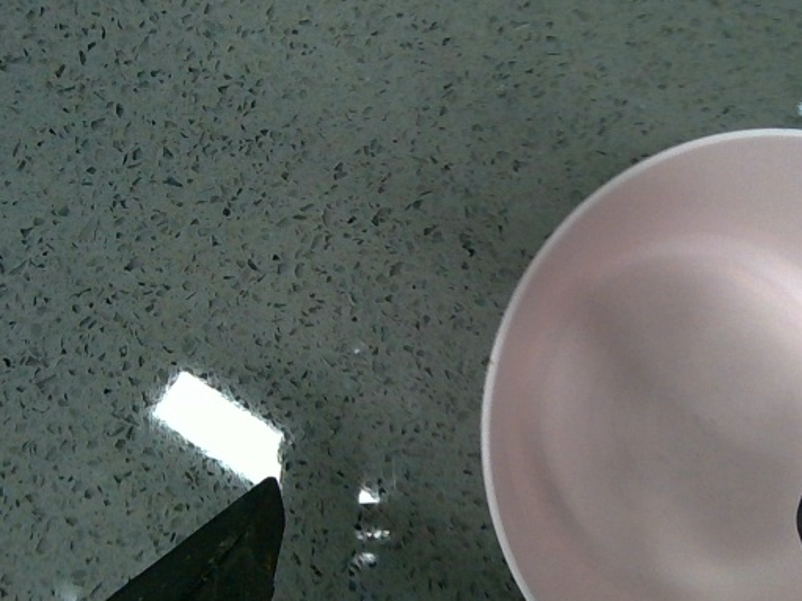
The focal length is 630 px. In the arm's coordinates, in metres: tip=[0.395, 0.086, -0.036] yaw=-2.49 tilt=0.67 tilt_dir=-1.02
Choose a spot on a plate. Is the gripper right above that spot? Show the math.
Plate: pixel (747, 322)
Spot straight below the gripper: (515, 488)
Error right in the image ≈ 0.067 m
Error up in the image ≈ 0.040 m
Image right, in the arm's axes = (cos(yaw), sin(yaw)) = (cos(-2.49), sin(-2.49)) = (-0.795, -0.606)
Image up, in the arm's axes = (-sin(yaw), cos(yaw)) = (0.606, -0.795)
Move = error right × image right + error up × image up = 0.067 × (-0.795, -0.606) + 0.040 × (0.606, -0.795) = (-0.029, -0.072) m
New position = tip + move = (0.395, 0.086) + (-0.029, -0.072) = (0.366, 0.014) m
Distance to move = √((-0.029)² + (-0.072)²) = 0.078 m
Lined up (within 0.02 m)? 0.078 ≥ 0.02, so no
